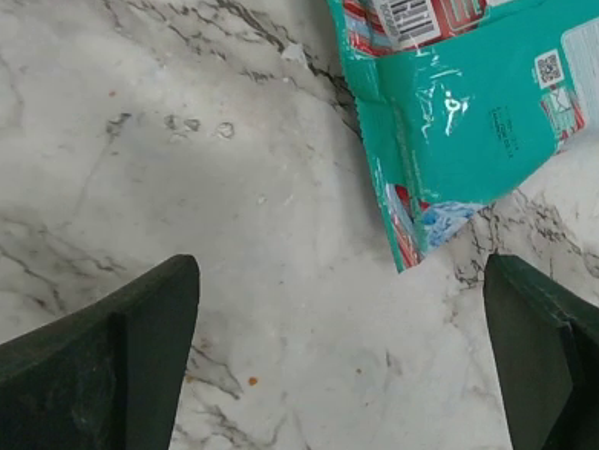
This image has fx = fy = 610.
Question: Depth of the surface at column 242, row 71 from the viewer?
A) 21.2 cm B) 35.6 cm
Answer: A

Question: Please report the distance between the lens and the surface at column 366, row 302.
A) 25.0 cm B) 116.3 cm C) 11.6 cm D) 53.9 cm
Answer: A

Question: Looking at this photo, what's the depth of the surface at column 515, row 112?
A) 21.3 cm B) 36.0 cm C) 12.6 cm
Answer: A

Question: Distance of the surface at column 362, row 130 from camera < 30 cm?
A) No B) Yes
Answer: B

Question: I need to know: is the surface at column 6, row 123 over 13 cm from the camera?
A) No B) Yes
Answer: B

